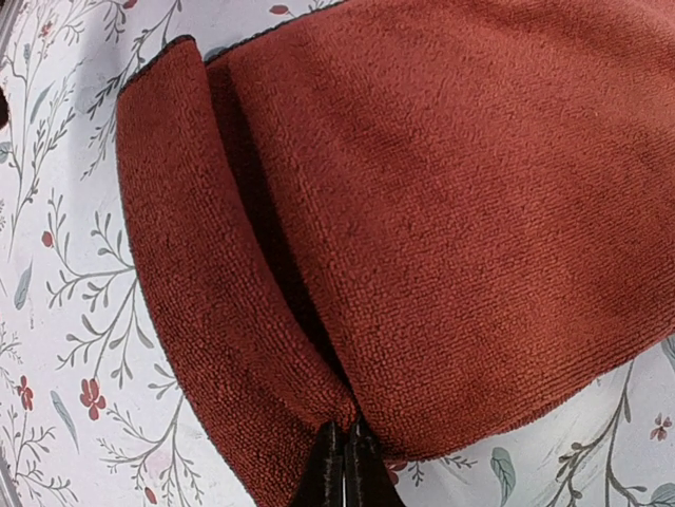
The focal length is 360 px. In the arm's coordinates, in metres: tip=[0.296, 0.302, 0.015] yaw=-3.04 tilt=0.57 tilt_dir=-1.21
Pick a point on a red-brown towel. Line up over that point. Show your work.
Red-brown towel: at (399, 206)
Where the gripper would land: (344, 435)
Error right in the picture ~ 0.017 m
Error up in the picture ~ 0.063 m
Picture right, in the arm's axes = (cos(yaw), sin(yaw)) = (cos(-3.04), sin(-3.04)) = (-0.995, -0.101)
Picture up, in the arm's axes = (-sin(yaw), cos(yaw)) = (0.101, -0.995)
Move = error right * picture right + error up * picture up = 0.017 * (-0.995, -0.101) + 0.063 * (0.101, -0.995) = (-0.011, -0.064) m
Goal = tip + move = (0.296, 0.302) + (-0.011, -0.064) = (0.285, 0.238) m
Length of the move = sqrt((-0.011)**2 + (-0.064)**2) = 0.065 m
Lined up to begin with (within 0.02 m)? 0.065 >= 0.02, so no
